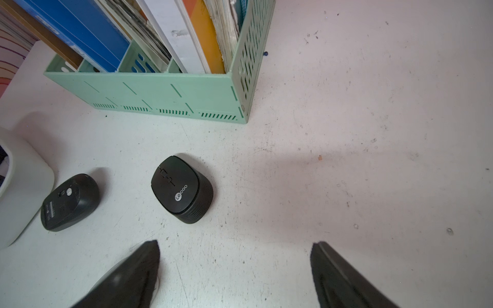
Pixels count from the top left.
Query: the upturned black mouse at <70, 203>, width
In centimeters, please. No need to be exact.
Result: 6 centimeters
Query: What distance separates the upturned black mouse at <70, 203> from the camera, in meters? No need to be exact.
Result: 0.25 meters
